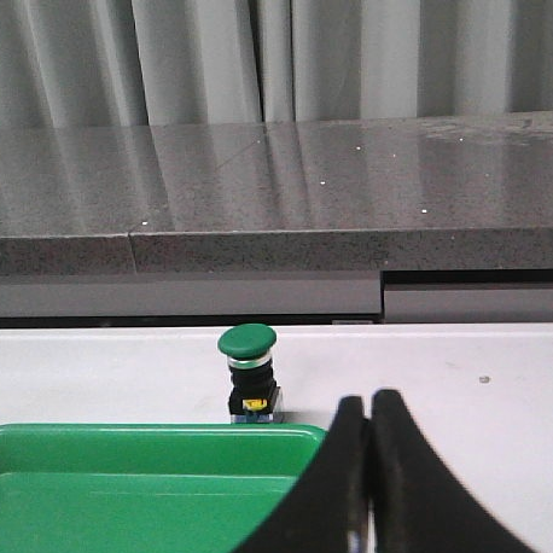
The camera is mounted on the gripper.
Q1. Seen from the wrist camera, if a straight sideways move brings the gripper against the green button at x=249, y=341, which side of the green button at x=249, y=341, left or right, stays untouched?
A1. left

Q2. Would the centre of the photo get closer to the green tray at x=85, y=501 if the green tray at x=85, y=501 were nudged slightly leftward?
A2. no

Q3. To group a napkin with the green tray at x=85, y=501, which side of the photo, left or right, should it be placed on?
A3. left

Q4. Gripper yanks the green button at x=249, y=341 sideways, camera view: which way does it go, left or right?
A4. right

